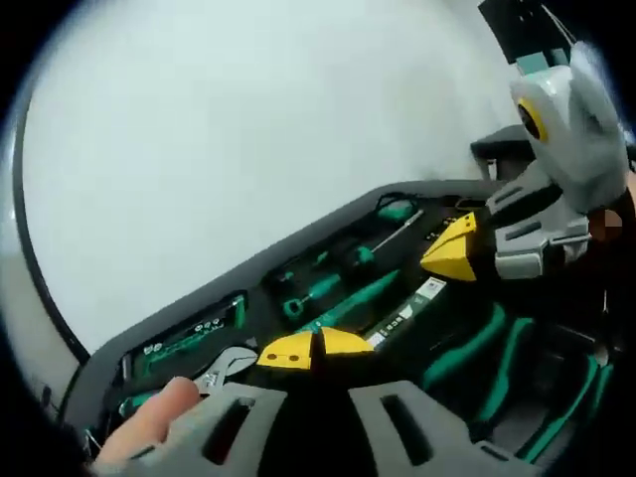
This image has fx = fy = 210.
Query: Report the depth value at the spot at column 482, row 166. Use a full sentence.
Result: From the viewpoint of this photo, the spot at column 482, row 166 is 838 millimeters away.
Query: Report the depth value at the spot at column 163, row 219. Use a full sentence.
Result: From the viewpoint of this photo, the spot at column 163, row 219 is 387 millimeters away.
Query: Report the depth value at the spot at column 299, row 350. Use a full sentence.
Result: From the viewpoint of this photo, the spot at column 299, row 350 is 81 millimeters away.
